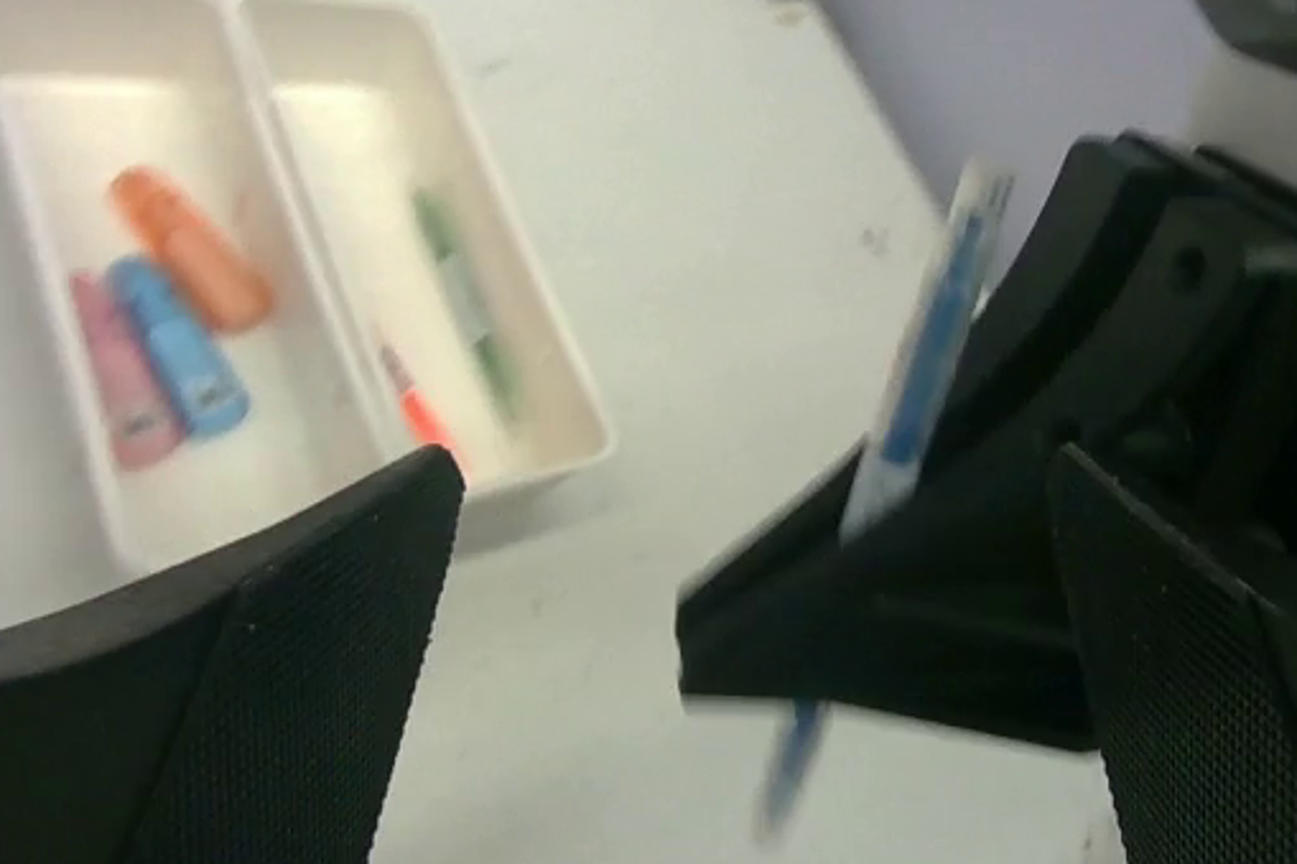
In the camera image, is it false that the green pen @ (462, 291) isn't on the blue-grey pen @ (938, 330)'s left?
yes
In a mirror-image copy of this photo, is the orange pen @ (225, 286) to the right or left of the blue-grey pen @ (938, 330)?
right
To slide the orange pen @ (225, 286) horizontally in the image until it touches the green pen @ (462, 291), which way does the orange pen @ (225, 286) move, left or right?
right
Of the blue-grey pen @ (938, 330) and the green pen @ (462, 291), is the blue-grey pen @ (938, 330) the one that isn't nearer the camera?
no
If the blue-grey pen @ (938, 330) were put where the orange pen @ (225, 286) is and the orange pen @ (225, 286) where the blue-grey pen @ (938, 330) is, would the orange pen @ (225, 286) be moving toward the camera?
yes
